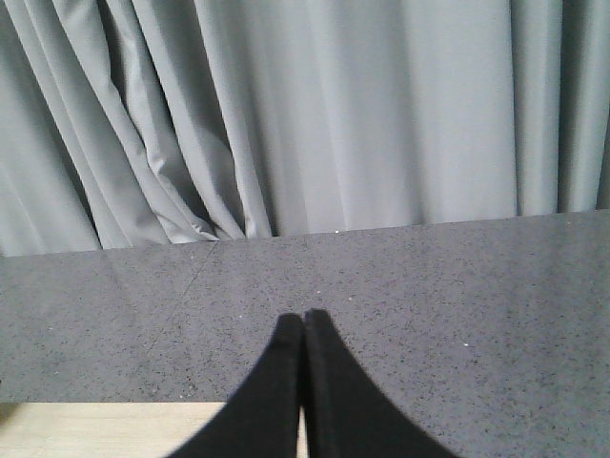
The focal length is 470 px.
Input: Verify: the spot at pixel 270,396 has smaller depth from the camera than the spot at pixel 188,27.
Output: Yes
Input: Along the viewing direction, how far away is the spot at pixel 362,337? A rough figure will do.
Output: The spot at pixel 362,337 appears at a camera distance of 47 cm.
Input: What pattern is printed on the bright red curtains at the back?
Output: The curtains are not red but plain grey, and they have no printed pattern.
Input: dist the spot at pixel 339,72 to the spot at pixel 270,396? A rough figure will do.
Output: The spot at pixel 270,396 lies at a distance from the spot at pixel 339,72 of about 55 cm.
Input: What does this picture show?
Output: A dark pointed shape, likely part of the gripper, reaches in from the bottom edge over a speckled grey surface with a pale flat board on it, and grey curtains hang behind.
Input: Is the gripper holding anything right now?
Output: No, nothing can be seen held in the gripper.
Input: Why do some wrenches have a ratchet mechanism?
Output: A ratchet lets you keep turning a fastener by swinging the handle back and forth without lifting the tool off it.
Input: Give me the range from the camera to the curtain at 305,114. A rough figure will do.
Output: In camera coordinates, the curtain at 305,114 has a depth of 63 cm.
